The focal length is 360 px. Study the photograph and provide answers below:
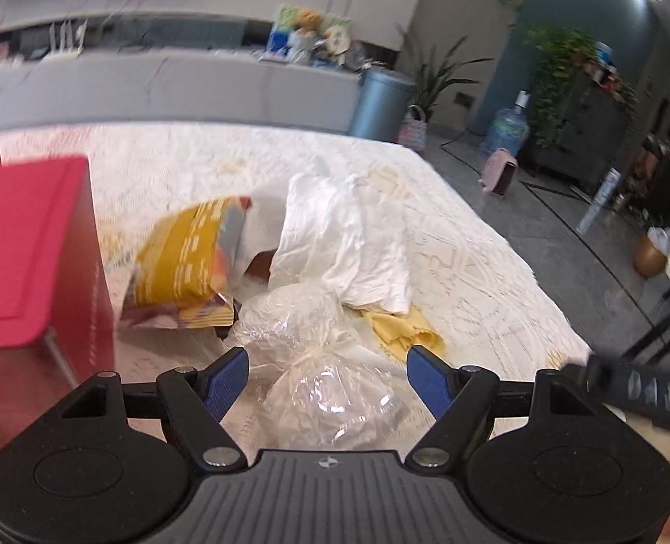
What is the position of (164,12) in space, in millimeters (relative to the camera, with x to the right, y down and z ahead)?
(-781, -1198, 1176)

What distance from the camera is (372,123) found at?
1529 mm

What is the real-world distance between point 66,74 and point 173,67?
1.635ft

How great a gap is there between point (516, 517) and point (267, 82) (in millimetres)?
1663

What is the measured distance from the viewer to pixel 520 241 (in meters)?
1.399

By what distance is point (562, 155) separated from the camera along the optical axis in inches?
88.78

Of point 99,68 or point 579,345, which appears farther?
point 99,68

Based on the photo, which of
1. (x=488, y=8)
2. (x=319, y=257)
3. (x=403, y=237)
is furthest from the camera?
(x=488, y=8)

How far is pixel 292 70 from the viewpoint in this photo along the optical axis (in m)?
1.408

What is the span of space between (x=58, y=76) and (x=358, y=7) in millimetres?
1475

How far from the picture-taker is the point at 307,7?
1.390 meters

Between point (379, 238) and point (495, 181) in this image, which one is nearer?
point (379, 238)

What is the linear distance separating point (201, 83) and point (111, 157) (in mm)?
1224

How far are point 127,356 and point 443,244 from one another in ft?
1.058

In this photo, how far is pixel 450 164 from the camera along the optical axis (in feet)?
5.996

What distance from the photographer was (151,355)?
199 mm

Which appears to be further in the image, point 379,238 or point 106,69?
point 106,69

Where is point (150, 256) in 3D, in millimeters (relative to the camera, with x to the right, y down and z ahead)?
(-118, -10, 207)

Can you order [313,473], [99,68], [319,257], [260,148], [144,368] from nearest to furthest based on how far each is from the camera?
[313,473] < [144,368] < [319,257] < [260,148] < [99,68]

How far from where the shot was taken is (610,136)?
226.2 centimetres

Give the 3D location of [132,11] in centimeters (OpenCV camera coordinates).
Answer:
(-92.6, -119.6, 110.6)

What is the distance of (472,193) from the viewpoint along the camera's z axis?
1.619 metres

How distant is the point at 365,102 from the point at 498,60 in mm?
1182
